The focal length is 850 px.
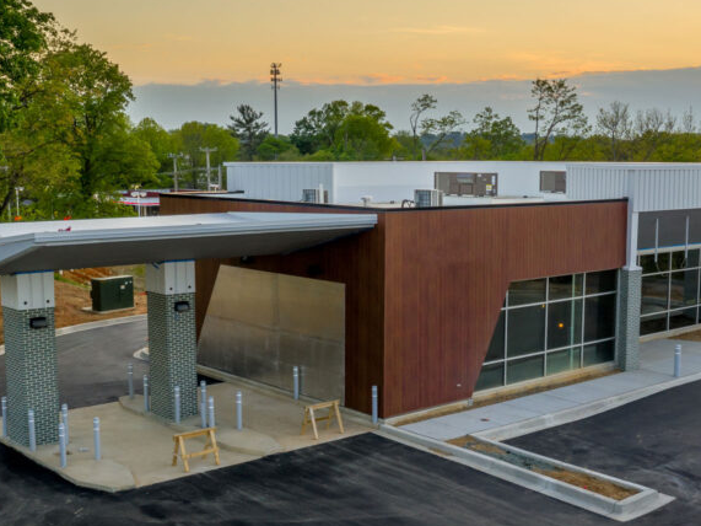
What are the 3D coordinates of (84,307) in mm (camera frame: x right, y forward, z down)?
(-10751, 35475, 1834)

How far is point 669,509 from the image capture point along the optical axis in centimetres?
1373

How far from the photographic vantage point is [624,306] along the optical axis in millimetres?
23252

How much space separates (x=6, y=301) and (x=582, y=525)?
38.5 feet

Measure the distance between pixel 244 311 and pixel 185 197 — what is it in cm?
392

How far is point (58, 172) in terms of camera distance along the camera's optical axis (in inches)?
1711

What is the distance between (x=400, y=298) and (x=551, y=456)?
15.3 ft

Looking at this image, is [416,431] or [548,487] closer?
[548,487]

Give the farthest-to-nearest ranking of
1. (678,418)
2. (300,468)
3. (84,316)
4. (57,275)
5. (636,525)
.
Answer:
1. (57,275)
2. (84,316)
3. (678,418)
4. (300,468)
5. (636,525)

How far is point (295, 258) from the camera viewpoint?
20.9 meters

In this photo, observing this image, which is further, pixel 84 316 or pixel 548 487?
pixel 84 316

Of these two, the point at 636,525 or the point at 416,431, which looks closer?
the point at 636,525

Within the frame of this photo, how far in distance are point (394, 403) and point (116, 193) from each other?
36.5 m

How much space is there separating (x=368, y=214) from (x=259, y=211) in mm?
4195

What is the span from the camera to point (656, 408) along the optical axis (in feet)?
65.4

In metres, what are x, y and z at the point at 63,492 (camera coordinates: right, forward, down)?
(-4.89, 14.93, 3.93)

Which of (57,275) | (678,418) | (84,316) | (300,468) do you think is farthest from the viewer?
(57,275)

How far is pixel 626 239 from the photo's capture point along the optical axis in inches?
916

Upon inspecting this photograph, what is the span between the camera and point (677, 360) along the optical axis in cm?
2262

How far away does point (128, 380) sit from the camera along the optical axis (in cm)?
2297

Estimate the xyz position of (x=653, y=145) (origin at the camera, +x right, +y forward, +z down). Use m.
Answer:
(28.26, 76.95, -10.95)

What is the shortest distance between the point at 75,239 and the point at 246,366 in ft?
28.7

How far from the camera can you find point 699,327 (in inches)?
1178
